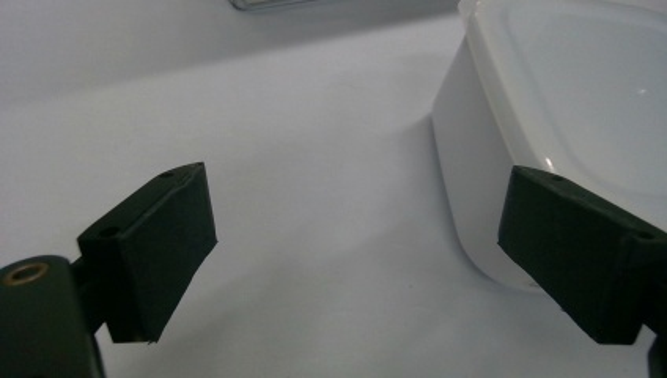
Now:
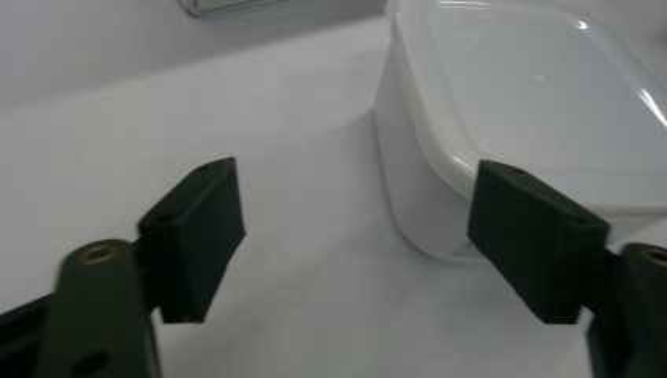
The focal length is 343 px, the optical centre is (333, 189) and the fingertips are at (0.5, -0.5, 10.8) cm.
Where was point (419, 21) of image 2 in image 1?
[504, 21]
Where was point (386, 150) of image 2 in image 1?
[448, 161]
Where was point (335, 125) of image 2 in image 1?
[388, 130]
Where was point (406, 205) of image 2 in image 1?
[471, 225]
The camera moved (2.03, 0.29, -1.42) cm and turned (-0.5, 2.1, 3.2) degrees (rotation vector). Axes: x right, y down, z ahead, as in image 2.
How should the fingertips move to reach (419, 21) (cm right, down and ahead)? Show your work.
In image 1: (504, 21)
Lens distortion: small
Corrected for the turn = (504, 21) rotated by (0.5, -2.1, -3.2) degrees = (480, 11)
Shift in x = 480 - 419 = 61 px
Pixels from centre = 480 - 333 = 147 px
Depth = (focal length * move right - pixels from centre * move ahead) / shift = (343 * 2.03 - 147 * (-1.42)) / 61 = (696.29 - (-208.74)) / 61 = 905.03 / 61 = 14.8 cm
Right of the camera = (x - centre x) * depth / focal length = (419 - 333) * 14.8 / 343 = 3.7 cm
Down from the camera = (y - centre y) * depth / focal length = (21 - 189) * 14.8 / 343 = -7.2 cm
From the fingertips = (right, down, depth) - fingertips = (3.7, -7.2, 14.8) - (0.5, -0.5, 10.8) = (3.2, -6.7, 4.0) cm
Between the fingers? no
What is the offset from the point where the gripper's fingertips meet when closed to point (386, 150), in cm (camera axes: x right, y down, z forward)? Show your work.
In image 1: (448, 161)
Lens distortion: small
Corrected for the turn = (448, 161) rotated by (0.5, -2.1, -3.2) degrees = (432, 152)
Shift in x = 432 - 386 = 46 px
Pixels from centre = 432 - 333 = 99 px
Depth = (focal length * move right - pixels from centre * move ahead) / shift = (343 * 2.03 - 99 * (-1.42)) / 46 = (696.29 - (-140.58)) / 46 = 836.87 / 46 = 18.2 cm
Right of the camera = (x - centre x) * depth / focal length = (386 - 333) * 18.2 / 343 = 2.8 cm
Down from the camera = (y - centre y) * depth / focal length = (150 - 189) * 18.2 / 343 = -2.1 cm
From the fingertips = (right, down, depth) - fingertips = (2.8, -2.1, 18.2) - (0.5, -0.5, 10.8) = (2.3, -1.6, 7.4) cm
Between the fingers? no
